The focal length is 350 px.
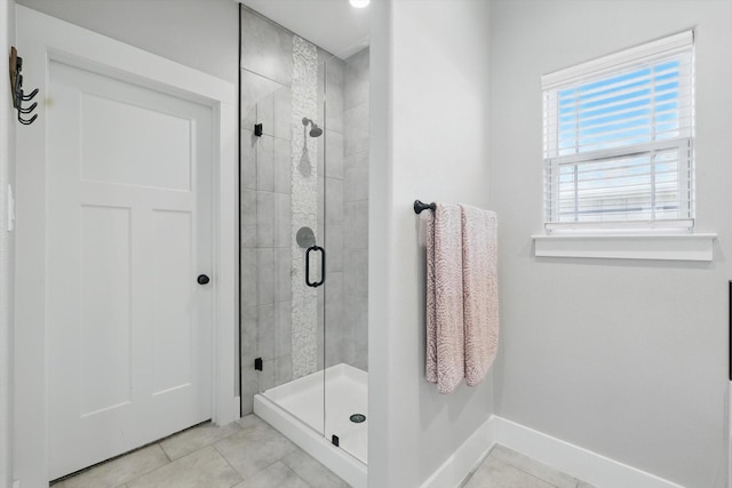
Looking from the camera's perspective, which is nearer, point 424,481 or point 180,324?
point 424,481

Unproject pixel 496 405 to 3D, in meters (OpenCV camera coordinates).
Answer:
(0.73, 0.90, 1.95)

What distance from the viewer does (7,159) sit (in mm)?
782

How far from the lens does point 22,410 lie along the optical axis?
4.81 feet

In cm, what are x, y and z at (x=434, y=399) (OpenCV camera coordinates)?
(29, 66, 148)

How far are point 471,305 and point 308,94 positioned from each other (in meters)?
1.53

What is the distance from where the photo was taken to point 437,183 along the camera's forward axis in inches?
59.2

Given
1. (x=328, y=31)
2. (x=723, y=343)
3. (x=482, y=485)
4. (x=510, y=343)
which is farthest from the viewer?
(x=328, y=31)

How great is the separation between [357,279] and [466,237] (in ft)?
2.23

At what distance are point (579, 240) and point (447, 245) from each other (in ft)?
2.47

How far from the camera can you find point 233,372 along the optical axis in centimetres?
220

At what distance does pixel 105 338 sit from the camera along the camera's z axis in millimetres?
1780

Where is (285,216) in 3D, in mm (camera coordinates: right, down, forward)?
(-501, -171, 2164)

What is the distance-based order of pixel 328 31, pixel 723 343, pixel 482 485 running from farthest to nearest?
pixel 328 31 > pixel 482 485 > pixel 723 343

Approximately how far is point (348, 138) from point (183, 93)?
96cm

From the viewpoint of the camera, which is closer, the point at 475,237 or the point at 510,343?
the point at 475,237

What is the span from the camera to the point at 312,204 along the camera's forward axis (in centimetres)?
206

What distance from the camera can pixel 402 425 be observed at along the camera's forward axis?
52.1 inches

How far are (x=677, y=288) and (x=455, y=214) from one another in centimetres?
97

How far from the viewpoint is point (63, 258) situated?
65.1 inches

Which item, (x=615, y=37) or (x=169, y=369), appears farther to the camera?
(x=169, y=369)

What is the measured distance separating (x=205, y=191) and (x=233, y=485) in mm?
1566

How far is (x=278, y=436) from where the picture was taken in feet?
6.62
